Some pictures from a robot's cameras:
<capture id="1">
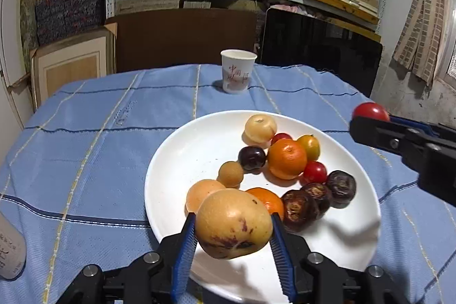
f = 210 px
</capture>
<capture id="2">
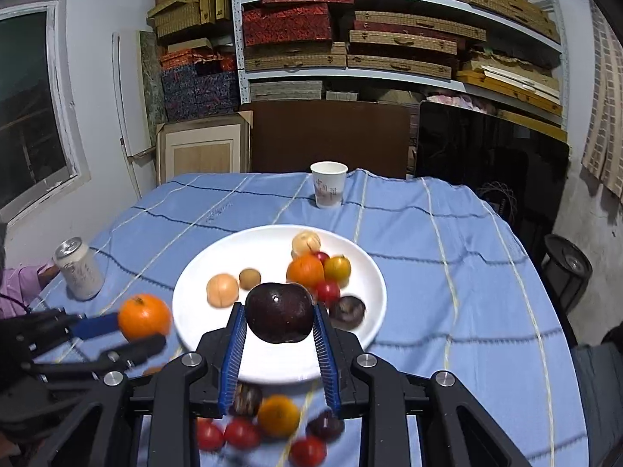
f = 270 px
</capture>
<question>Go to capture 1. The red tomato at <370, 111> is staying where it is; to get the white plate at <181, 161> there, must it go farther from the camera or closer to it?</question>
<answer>Closer</answer>
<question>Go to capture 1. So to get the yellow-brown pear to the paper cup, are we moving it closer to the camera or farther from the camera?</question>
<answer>Farther</answer>
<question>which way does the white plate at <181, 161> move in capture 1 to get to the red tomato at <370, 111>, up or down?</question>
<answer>Up</answer>
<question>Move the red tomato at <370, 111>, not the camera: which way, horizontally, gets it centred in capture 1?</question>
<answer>Left</answer>
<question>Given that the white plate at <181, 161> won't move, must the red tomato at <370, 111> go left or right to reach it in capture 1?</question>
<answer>Left</answer>
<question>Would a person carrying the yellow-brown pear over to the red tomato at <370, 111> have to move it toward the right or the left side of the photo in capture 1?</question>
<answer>Right</answer>
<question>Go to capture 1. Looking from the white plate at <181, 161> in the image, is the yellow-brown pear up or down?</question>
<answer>Down</answer>
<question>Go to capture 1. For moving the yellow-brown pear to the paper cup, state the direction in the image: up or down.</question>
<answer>Up</answer>
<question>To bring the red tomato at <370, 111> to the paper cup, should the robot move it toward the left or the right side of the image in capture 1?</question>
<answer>Left</answer>
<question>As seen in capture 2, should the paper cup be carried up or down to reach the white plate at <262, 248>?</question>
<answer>Down</answer>
